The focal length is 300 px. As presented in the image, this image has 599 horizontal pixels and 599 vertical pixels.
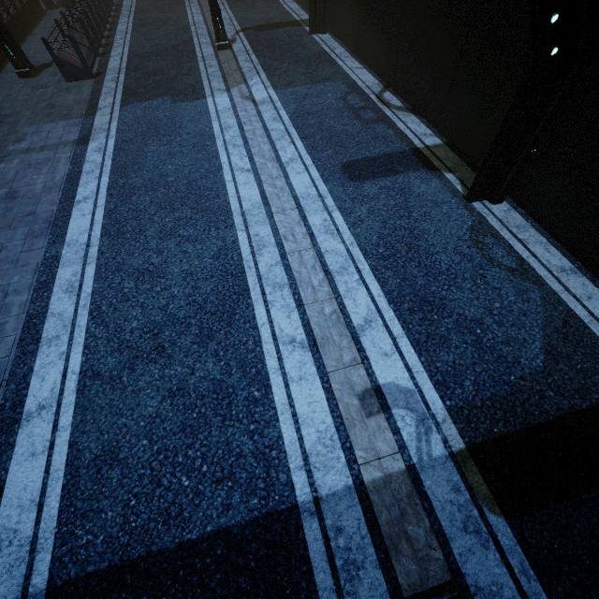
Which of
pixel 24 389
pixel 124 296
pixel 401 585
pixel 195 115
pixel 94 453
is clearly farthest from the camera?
pixel 195 115

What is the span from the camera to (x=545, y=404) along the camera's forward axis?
4.09 metres

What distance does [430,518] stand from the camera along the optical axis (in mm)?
3461

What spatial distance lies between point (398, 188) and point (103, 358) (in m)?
6.74

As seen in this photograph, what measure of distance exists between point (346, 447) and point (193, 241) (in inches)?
187

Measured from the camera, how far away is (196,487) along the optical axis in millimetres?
3697

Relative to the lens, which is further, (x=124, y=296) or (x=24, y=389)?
(x=124, y=296)

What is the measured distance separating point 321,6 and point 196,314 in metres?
14.6

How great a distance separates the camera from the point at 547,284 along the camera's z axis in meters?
5.22

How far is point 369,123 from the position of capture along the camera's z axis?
28.2ft

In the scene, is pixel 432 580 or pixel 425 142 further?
pixel 425 142

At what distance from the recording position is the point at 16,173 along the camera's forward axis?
7797 mm

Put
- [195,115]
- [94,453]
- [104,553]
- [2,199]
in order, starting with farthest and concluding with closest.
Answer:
[195,115] > [2,199] > [94,453] > [104,553]

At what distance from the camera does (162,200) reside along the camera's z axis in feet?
22.7

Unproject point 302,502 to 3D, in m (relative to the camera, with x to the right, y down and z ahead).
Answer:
(0.04, 2.42, 3.57)

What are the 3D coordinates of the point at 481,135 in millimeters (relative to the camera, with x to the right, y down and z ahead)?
(4167, -3760, 6855)

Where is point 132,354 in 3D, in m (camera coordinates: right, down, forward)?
(-2.65, 0.87, 4.75)

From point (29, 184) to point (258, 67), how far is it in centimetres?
869

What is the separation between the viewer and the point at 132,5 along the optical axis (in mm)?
17266

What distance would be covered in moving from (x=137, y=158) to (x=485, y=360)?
9207 millimetres

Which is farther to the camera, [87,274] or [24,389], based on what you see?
[87,274]

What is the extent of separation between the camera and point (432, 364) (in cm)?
447

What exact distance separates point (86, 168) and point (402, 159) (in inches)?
321
